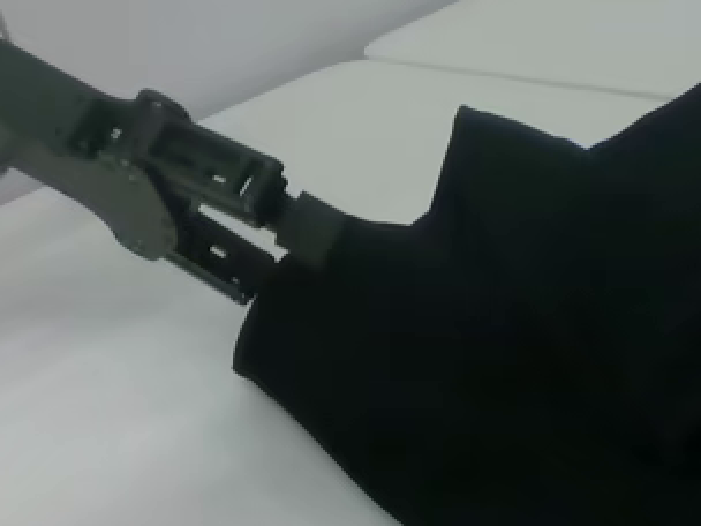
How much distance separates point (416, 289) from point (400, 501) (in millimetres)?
116

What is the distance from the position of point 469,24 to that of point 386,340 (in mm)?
436

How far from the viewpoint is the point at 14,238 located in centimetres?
76.5

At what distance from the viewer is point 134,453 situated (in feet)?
1.629

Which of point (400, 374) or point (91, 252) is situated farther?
point (91, 252)

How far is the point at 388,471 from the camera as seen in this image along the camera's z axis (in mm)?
427

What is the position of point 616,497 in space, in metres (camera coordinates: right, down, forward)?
(0.073, 0.064, 0.382)

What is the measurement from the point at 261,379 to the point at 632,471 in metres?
0.161

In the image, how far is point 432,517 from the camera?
0.398m

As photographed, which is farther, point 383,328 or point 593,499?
point 383,328

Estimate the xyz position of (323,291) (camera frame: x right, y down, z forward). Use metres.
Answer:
(-0.010, 0.011, 0.525)

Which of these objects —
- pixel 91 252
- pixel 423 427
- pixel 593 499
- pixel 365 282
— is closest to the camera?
pixel 593 499

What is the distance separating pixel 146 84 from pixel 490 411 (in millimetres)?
491

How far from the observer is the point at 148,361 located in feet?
1.858

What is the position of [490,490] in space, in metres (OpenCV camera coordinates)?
(0.040, 0.066, 0.402)

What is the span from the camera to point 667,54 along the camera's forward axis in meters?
0.725

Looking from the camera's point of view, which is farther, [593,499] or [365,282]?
[365,282]

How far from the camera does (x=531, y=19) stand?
86.3cm

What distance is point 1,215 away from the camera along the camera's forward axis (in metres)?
0.810

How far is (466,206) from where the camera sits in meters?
0.521

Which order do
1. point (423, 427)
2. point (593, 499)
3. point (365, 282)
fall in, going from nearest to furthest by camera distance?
point (593, 499)
point (423, 427)
point (365, 282)

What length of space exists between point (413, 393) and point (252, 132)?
382mm

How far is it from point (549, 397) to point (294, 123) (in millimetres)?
400
